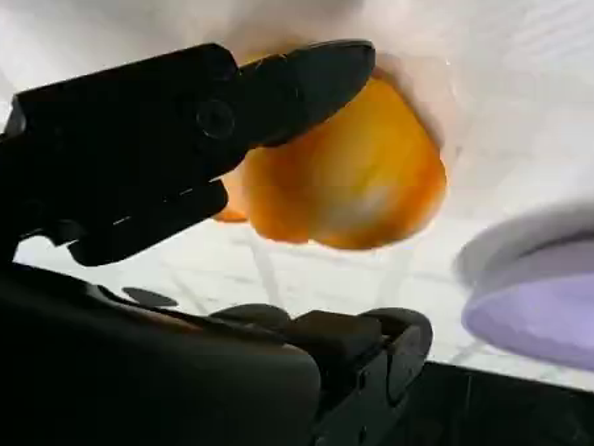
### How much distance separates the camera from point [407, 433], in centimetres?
around 85.7 centimetres

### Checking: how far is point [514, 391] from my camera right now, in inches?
around 33.3 inches

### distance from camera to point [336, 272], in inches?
around 12.7 inches

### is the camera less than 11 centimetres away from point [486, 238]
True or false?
false

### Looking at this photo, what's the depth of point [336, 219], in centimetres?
around 15.5 centimetres

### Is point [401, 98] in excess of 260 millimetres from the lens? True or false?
false

